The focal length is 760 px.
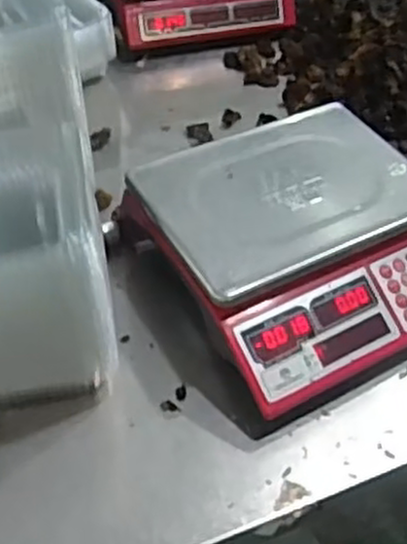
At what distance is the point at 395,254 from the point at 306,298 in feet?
0.368

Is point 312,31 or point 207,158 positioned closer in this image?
point 207,158

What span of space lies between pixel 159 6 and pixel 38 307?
66.3cm

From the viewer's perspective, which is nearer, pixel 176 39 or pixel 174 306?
pixel 174 306

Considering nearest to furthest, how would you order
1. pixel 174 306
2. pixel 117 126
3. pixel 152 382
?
pixel 152 382
pixel 174 306
pixel 117 126

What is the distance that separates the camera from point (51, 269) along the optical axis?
634 millimetres

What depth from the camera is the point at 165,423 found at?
742mm

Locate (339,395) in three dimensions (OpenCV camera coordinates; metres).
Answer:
(0.132, 0.119, 0.749)

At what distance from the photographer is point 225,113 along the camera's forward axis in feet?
3.538

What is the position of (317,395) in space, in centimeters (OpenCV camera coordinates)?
(10.8, 11.6, 73.6)

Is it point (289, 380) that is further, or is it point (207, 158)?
point (207, 158)

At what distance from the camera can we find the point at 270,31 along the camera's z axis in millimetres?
1215

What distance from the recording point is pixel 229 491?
69.0 centimetres

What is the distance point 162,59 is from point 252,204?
490 mm

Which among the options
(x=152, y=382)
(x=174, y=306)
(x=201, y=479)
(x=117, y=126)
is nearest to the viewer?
(x=201, y=479)

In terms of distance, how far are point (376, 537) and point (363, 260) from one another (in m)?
0.515

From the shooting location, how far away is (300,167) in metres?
0.831

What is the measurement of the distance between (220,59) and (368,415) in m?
0.665

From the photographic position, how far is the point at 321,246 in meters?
0.766

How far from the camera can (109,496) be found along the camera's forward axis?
0.689 m

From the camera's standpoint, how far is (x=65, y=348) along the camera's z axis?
701 mm

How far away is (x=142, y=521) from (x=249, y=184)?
34.8 cm

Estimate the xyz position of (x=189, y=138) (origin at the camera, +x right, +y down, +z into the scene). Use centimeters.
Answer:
(-1.9, -18.2, 103.7)
